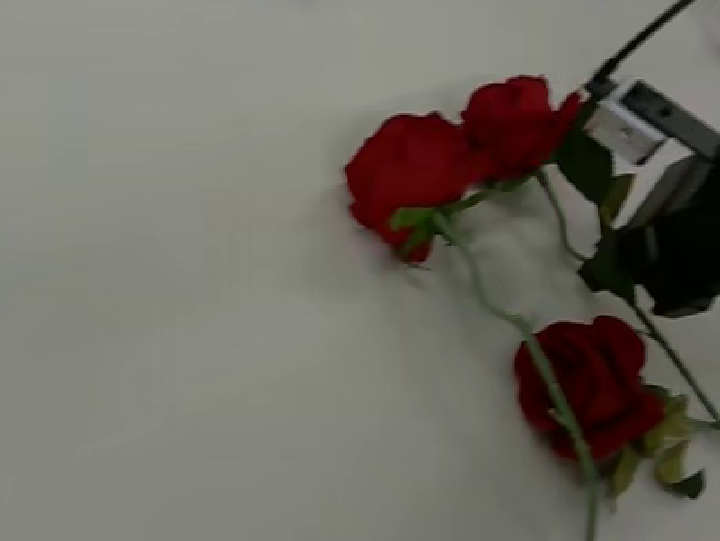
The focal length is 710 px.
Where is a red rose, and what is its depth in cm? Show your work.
Location: (518, 126)
Edge pixels: (513, 80), (537, 168)
Span in pixels = √((537 − 513)² + (168 − 80)²) = 91 px
True span ≈ 6.0 cm
Depth = focal length × true span ÷ span in pixels = 710 × 6.0 ÷ 91 = 46.8 cm
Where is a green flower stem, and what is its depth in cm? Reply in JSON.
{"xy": [442, 221], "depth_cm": 42.7}
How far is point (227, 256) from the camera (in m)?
0.42
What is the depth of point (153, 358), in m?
0.38
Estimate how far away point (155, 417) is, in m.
0.37
